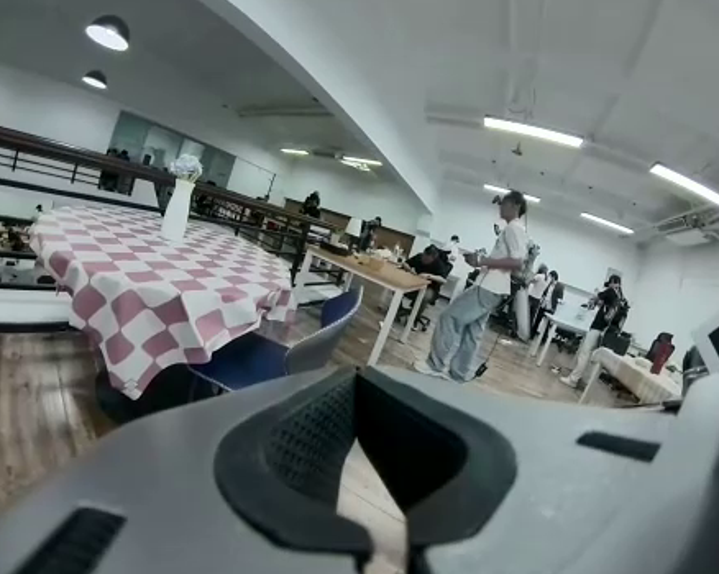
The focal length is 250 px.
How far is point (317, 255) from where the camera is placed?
2.12 metres

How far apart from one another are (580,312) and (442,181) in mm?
4181

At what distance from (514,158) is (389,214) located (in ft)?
9.80

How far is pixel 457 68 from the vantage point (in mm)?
2410

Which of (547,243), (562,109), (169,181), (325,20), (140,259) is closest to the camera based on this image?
(140,259)

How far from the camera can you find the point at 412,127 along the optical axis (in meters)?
3.63

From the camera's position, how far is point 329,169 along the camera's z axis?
564.8 centimetres

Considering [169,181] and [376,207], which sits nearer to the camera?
[169,181]

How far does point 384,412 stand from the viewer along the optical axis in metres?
0.09

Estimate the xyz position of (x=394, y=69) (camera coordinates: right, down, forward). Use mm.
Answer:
(490, -2863, 2528)

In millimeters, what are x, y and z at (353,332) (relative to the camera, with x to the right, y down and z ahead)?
(-60, 480, 2642)

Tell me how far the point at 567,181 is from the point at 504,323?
3.37 metres

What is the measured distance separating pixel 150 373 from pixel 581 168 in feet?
19.73

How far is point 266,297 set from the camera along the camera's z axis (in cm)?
74.0

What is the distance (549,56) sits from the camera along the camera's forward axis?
1.60m

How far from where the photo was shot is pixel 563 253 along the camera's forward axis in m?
4.94

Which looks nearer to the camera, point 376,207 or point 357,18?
point 357,18
